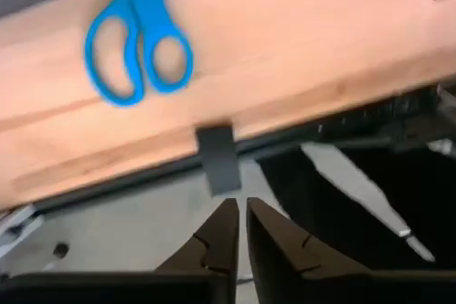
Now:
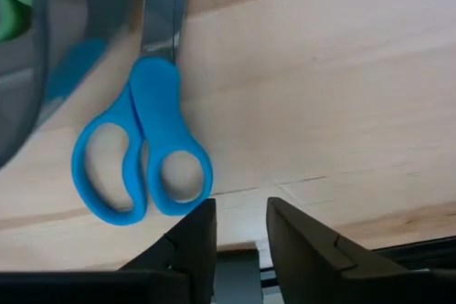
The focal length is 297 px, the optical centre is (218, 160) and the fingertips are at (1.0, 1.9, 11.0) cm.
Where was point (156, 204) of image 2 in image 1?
[151, 87]
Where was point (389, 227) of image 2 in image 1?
[327, 94]
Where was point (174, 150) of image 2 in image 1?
[163, 36]
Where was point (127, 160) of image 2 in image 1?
[127, 48]
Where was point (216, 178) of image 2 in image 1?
[195, 61]
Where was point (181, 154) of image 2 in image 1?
[167, 40]
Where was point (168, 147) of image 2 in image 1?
[158, 34]
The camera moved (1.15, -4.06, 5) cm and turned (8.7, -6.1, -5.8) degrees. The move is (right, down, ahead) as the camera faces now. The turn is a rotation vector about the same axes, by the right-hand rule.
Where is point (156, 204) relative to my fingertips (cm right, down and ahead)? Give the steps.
Match in image 1: (151, 87)
Lens distortion: small
Without the rotation = (151, 87) rotated by (-8.7, 6.1, 5.8) degrees = (190, 130)
Shift in y = 130 − 204 = -74 px
Pixels from centre = 130 − 160 = -30 px
Depth = (focal length × move down − pixels from centre × move ahead) ÷ shift = (297 × (-4.06) − (-30) × 5) ÷ (-74) = (-1205.82 − (-150)) ÷ (-74) = -1055.82 ÷ (-74) = 14.3 cm
Right of the camera = (x − centre x) × depth ÷ focal length = (156 − 218) × 14.3 ÷ 297 = -3.0 cm
Down from the camera = (y − centre y) × depth ÷ focal length = (204 − 160) × 14.3 ÷ 297 = 2.1 cm
From the fingertips = (right, down, depth) − fingertips = (-3.0, 2.1, 14.3) − (1.0, 1.9, 11.0) = (-4.0, 0.2, 3.3) cm
Between the fingers? no
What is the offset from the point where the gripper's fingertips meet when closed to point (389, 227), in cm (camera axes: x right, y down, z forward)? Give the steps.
Match in image 1: (327, 94)
Lens distortion: small
Without the rotation = (327, 94) rotated by (-8.7, 6.1, 5.8) degrees = (366, 151)
Shift in y = 151 − 227 = -76 px
Pixels from centre = 151 − 160 = -9 px
Depth = (focal length × move down − pixels from centre × move ahead) ÷ shift = (297 × (-4.06) − (-9) × 5) ÷ (-76) = (-1205.82 − (-45)) ÷ (-76) = -1160.82 ÷ (-76) = 15.3 cm
Right of the camera = (x − centre x) × depth ÷ focal length = (389 − 218) × 15.3 ÷ 297 = 8.8 cm
Down from the camera = (y − centre y) × depth ÷ focal length = (227 − 160) × 15.3 ÷ 297 = 3.5 cm
From the fingertips = (right, down, depth) − fingertips = (8.8, 3.5, 15.3) − (1.0, 1.9, 11.0) = (7.8, 1.6, 4.3) cm
Between the fingers? no
